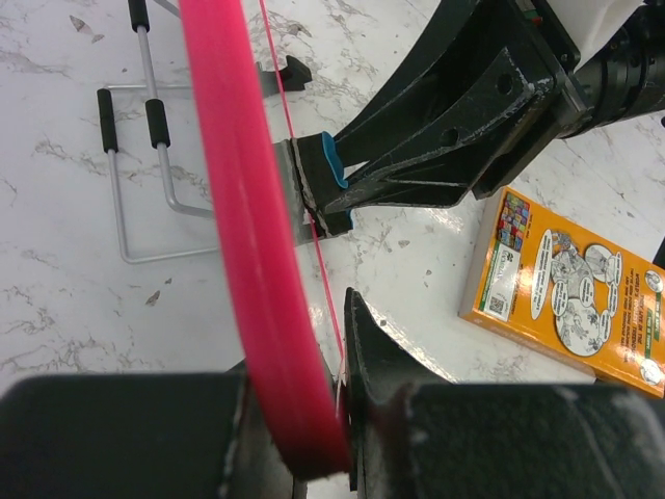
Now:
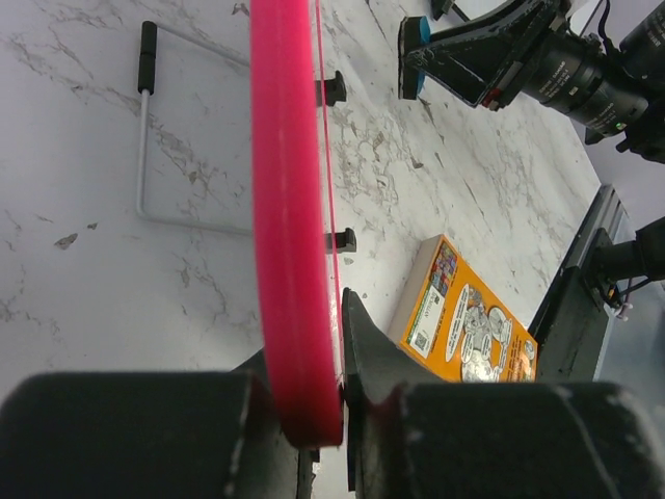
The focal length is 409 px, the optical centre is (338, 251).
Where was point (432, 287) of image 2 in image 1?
[502, 245]
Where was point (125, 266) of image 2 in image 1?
[200, 306]
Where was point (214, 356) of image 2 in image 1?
hidden
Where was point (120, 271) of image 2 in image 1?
[197, 311]
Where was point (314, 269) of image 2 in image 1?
moved
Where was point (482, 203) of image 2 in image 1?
hidden
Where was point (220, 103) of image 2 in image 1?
hidden
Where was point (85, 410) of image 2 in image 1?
on the gripper
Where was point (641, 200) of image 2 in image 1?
out of view
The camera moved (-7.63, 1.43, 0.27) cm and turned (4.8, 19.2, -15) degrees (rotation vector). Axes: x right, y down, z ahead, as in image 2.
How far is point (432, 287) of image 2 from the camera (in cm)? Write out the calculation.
Same point in image 1: (502, 245)
Lens distortion: small
Corrected for the turn = (502, 245) rotated by (-4.8, -19.2, 15) degrees = (351, 301)
Parallax in x = 351 - 432 = -81 px
Pixels from centre = 351 - 338 = 13 px
Depth = (focal length * move right - pixels from centre * move ahead) / parallax = (409 * (-7.63) - 13 * 0.27) / (-81) = (-3120.67 - 3.51) / (-81) = -3124.18 / (-81) = 38.6 cm
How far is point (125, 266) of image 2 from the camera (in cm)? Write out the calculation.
Same point in image 1: (200, 306)
Lens distortion: small
Corrected for the turn = (200, 306) rotated by (-4.8, -19.2, 15) degrees = (1, 290)
Parallax in x = 1 - 125 = -124 px
Pixels from centre = 1 - 338 = -337 px
Depth = (focal length * move right - pixels from centre * move ahead) / parallax = (409 * (-7.63) - (-337) * 0.27) / (-124) = (-3120.67 - (-90.99)) / (-124) = -3029.68 / (-124) = 24.4 cm
